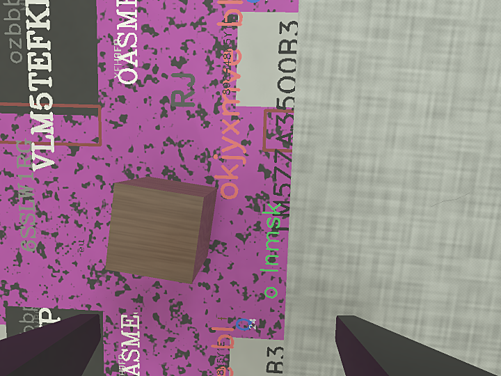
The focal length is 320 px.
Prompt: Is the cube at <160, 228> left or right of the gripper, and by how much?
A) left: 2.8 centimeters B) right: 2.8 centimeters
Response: A) left: 2.8 centimeters

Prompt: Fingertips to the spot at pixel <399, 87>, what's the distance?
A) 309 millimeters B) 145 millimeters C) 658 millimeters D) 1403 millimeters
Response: B) 145 millimeters

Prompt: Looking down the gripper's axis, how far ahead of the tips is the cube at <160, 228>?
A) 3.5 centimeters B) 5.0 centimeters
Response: A) 3.5 centimeters

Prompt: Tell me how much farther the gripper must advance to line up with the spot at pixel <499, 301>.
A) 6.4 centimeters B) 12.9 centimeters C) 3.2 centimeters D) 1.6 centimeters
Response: A) 6.4 centimeters

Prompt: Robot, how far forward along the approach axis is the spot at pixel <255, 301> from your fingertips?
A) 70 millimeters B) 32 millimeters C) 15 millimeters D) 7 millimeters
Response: A) 70 millimeters

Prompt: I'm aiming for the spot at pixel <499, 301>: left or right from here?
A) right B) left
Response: A) right

